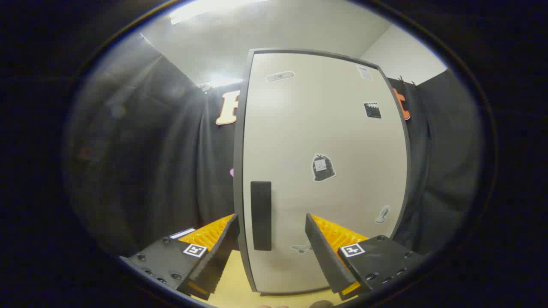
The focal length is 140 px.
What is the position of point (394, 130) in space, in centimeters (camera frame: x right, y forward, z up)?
(25.5, 21.8, 7.2)

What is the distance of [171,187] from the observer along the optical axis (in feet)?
1.918

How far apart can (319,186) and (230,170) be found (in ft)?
2.222

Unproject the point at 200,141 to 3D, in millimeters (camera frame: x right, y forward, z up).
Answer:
(-501, 814, 136)

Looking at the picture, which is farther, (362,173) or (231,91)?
(231,91)

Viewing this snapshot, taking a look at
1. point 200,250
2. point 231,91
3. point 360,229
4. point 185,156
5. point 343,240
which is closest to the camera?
point 200,250

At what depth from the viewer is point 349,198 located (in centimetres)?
21.1

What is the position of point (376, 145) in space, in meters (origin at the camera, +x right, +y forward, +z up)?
(0.190, 0.218, 0.030)

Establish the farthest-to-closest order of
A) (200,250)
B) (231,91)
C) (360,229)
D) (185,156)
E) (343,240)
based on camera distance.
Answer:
(231,91), (185,156), (360,229), (343,240), (200,250)

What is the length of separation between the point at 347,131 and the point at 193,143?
859 millimetres

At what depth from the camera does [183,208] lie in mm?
616

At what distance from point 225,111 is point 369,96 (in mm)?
894

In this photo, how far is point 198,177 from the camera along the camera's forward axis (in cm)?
76.6

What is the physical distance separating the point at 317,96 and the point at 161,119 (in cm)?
76.0

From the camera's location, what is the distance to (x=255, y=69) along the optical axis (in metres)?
0.250

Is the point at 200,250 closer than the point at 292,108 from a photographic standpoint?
Yes

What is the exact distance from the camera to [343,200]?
211mm

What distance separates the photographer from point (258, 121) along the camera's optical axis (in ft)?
0.769

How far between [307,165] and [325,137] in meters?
0.063

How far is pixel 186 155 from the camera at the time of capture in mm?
714

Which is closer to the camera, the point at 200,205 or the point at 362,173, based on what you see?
the point at 362,173

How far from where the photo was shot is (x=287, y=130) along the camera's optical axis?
0.755ft

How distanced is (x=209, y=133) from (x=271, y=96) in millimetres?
736
